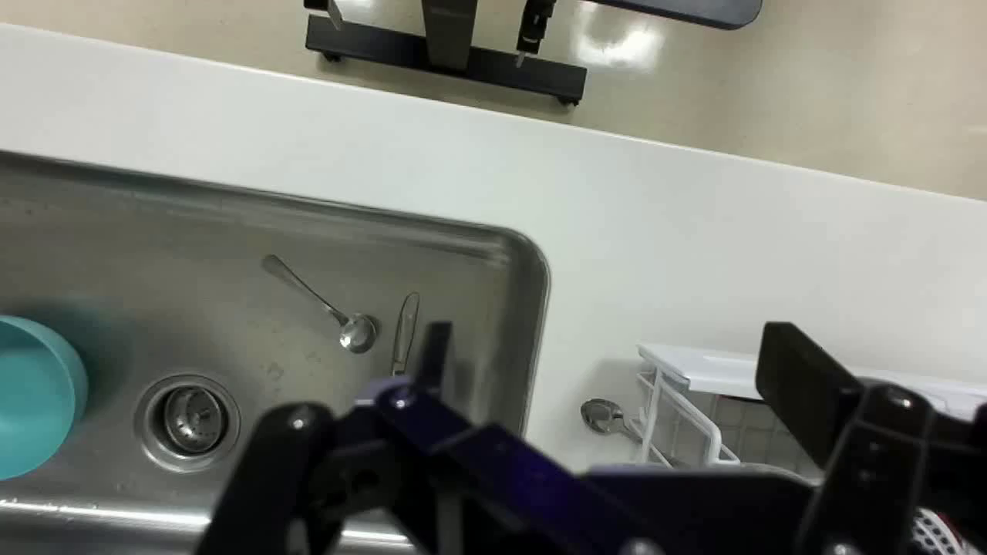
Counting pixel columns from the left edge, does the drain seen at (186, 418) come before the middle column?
yes
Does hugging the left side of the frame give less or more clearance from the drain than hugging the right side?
less
